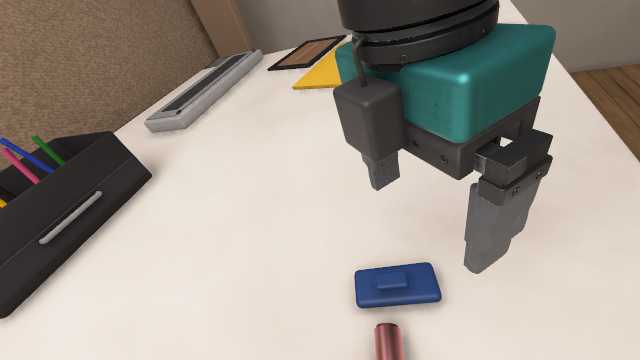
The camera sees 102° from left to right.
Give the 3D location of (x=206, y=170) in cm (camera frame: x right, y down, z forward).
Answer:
(-26.9, -2.3, 61.5)

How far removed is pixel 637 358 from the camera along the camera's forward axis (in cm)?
20.3

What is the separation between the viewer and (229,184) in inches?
21.42

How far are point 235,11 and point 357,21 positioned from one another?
1764mm

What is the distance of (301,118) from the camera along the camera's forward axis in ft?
2.199

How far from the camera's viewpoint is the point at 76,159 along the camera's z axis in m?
0.526

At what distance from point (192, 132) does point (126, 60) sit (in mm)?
792

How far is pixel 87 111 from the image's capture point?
1.099m

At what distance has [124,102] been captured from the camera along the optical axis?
1.231m

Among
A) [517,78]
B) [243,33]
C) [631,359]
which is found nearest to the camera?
[517,78]

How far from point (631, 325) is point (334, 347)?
25.6cm

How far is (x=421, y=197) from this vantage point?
14.81 inches

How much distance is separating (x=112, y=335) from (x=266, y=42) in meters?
2.239

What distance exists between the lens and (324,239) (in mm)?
372

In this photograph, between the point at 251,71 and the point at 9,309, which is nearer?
the point at 9,309

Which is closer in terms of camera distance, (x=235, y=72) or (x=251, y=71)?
(x=235, y=72)

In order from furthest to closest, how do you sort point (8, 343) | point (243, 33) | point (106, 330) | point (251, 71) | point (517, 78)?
point (243, 33)
point (251, 71)
point (8, 343)
point (106, 330)
point (517, 78)

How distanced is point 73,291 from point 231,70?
0.899m

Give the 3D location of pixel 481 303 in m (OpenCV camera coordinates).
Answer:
(0.161, 0.123, 0.259)

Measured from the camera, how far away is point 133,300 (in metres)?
0.391

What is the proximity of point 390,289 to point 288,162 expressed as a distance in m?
0.336

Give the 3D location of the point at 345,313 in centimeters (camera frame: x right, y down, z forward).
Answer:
(2.8, 14.9, 29.0)

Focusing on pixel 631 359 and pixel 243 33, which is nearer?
pixel 631 359
